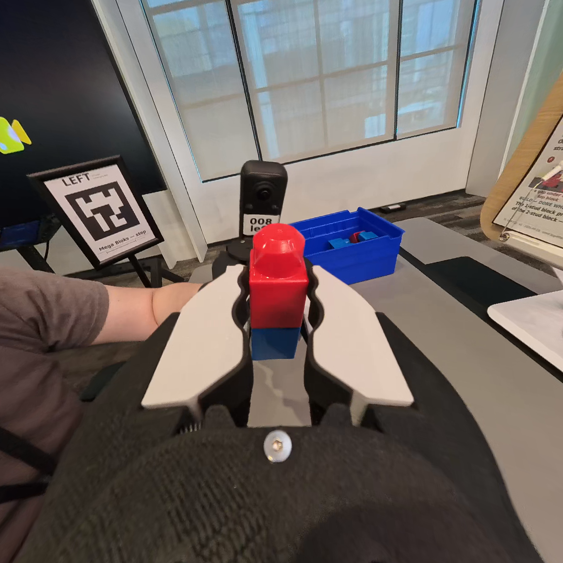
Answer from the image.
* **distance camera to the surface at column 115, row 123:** 113.2 cm
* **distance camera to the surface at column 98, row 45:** 99.8 cm
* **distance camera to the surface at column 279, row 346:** 15.3 cm
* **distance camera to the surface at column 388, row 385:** 6.7 cm
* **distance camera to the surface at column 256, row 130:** 252.3 cm
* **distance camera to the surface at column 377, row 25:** 222.0 cm
